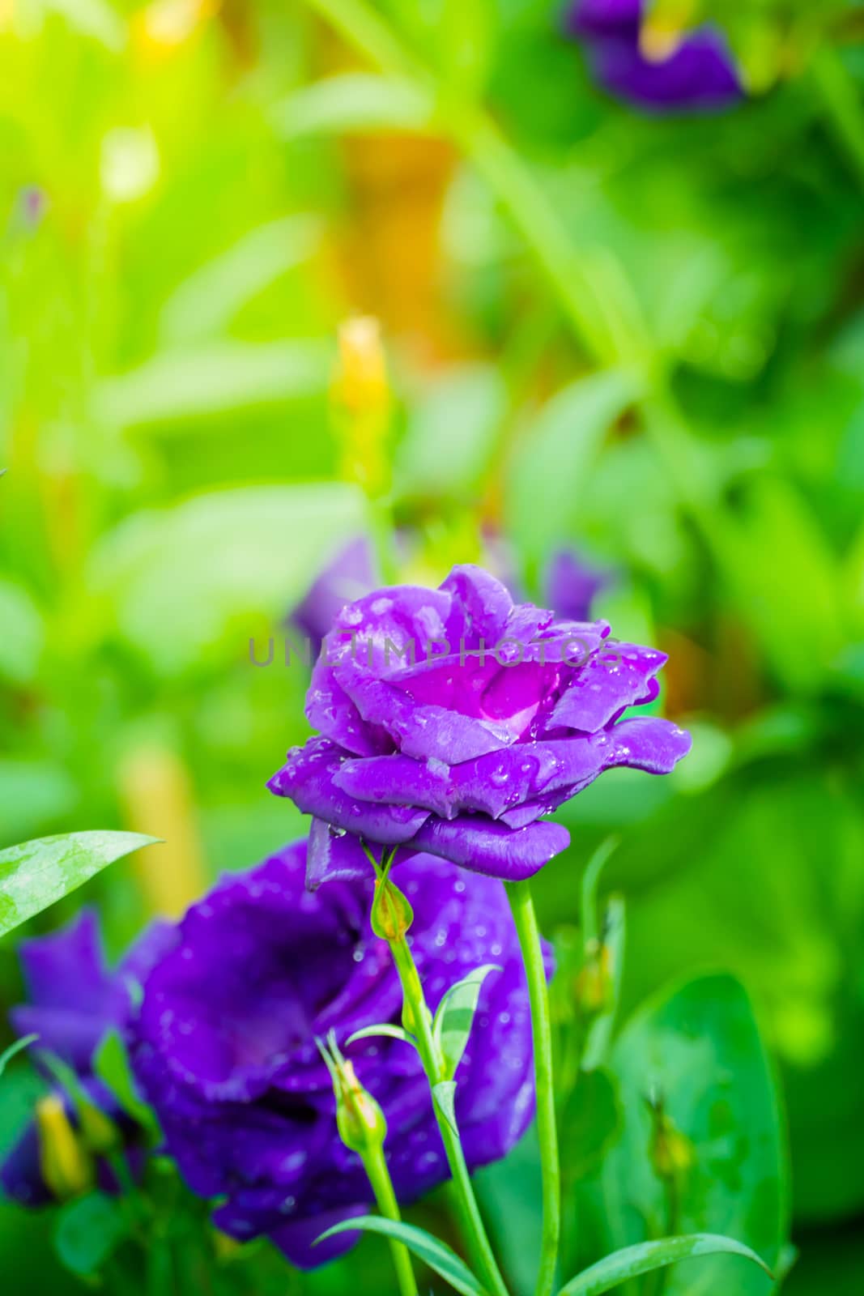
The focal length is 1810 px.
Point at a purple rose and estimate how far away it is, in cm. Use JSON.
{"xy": [274, 1060], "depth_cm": 29.1}
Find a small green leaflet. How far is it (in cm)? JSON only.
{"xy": [459, 1017], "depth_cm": 27.1}
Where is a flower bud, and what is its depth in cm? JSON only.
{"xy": [352, 1103], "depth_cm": 25.7}
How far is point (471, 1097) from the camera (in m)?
0.285
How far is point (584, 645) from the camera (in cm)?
25.6
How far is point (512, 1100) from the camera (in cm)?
29.1
